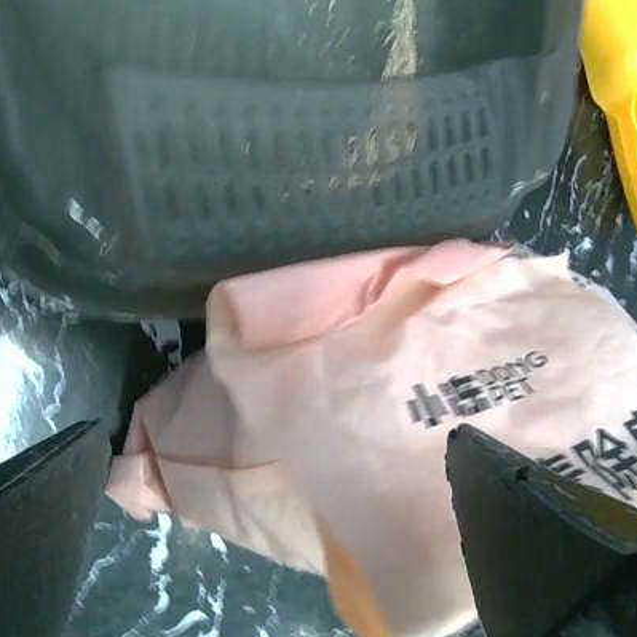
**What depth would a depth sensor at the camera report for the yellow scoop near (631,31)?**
roughly 381 millimeters

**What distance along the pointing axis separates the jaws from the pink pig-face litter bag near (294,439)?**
roughly 15 millimeters

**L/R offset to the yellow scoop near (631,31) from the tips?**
217 millimeters to the right

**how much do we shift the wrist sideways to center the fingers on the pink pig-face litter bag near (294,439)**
6 millimeters to the right

